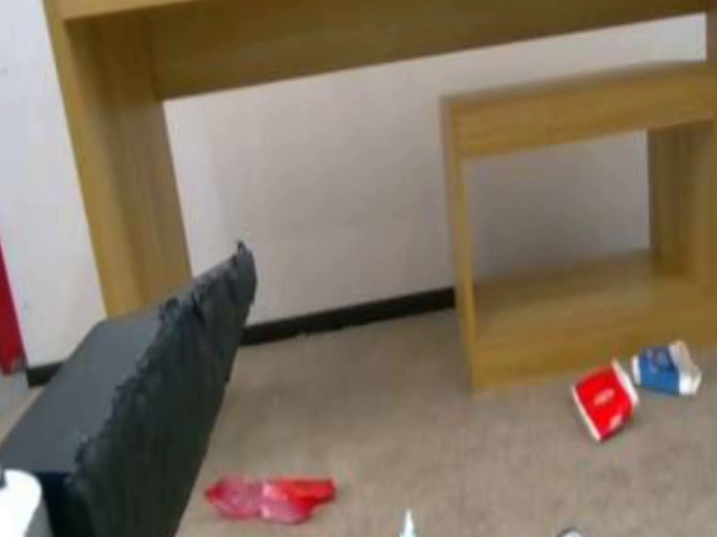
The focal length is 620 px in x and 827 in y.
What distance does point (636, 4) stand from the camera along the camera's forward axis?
1.321 metres

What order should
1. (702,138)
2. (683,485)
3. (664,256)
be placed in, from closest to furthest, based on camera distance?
(683,485), (702,138), (664,256)

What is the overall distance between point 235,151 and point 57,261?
0.537 metres

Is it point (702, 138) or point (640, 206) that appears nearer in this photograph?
point (702, 138)

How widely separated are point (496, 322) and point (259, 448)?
556mm

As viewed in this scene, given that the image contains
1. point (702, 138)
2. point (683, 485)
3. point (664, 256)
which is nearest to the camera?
point (683, 485)

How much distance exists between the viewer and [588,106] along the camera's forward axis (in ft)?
3.937

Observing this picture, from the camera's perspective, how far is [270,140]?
68.54 inches

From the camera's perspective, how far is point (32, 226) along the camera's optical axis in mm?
1797

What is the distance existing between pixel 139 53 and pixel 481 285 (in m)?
0.900

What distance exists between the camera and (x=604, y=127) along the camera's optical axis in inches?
47.30

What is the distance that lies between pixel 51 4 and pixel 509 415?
0.972 meters

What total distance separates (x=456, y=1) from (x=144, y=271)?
2.553 feet

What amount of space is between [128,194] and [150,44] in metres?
0.296

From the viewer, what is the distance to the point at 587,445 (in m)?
1.044

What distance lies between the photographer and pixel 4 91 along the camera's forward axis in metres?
1.743

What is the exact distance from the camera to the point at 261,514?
107.3 cm

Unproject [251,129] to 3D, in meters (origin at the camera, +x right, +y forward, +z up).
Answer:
(-0.284, 1.739, 0.289)

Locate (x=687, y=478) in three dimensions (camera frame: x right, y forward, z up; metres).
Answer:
(0.531, 0.911, -0.256)

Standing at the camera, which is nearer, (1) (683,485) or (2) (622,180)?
(1) (683,485)

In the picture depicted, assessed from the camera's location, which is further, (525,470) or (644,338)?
(644,338)

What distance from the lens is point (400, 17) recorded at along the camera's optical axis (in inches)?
53.18

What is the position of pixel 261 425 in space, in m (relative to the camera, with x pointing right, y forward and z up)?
(-0.205, 1.378, -0.258)
